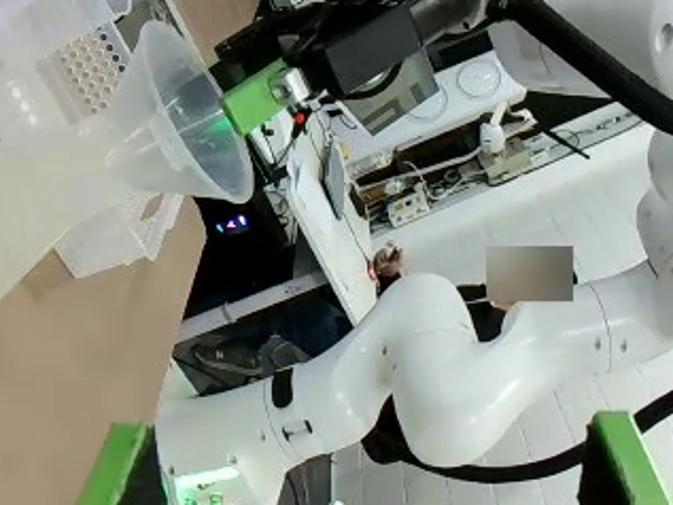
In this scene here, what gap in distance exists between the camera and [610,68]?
43.7 cm

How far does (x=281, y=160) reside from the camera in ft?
6.583

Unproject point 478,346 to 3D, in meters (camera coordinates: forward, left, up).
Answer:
(0.810, -0.152, -0.102)

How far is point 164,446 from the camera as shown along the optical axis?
877mm

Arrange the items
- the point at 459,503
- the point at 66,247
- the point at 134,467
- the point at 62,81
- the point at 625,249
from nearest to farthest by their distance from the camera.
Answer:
the point at 134,467 < the point at 66,247 < the point at 62,81 < the point at 459,503 < the point at 625,249

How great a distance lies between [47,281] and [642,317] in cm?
60.3

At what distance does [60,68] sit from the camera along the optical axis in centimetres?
70.4

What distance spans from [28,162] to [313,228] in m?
1.636

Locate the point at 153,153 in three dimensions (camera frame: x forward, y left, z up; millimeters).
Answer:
(366, 90, 48)

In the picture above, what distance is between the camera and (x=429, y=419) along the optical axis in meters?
0.775

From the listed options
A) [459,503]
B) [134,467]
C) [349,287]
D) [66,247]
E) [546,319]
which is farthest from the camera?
[459,503]

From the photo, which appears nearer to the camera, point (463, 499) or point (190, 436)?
point (190, 436)

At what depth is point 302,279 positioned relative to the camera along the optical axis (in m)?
2.125

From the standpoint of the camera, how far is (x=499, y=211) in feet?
15.980

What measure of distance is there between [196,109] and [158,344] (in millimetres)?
391

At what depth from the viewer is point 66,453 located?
1.667ft

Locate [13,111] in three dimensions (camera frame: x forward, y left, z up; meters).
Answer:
(0.535, 0.243, 0.104)

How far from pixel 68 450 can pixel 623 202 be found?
4.359 metres

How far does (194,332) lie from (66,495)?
5.633 feet

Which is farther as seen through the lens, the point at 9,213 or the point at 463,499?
the point at 463,499

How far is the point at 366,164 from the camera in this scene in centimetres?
323.1

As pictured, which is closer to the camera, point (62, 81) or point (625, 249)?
point (62, 81)

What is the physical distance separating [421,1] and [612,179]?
4.565m
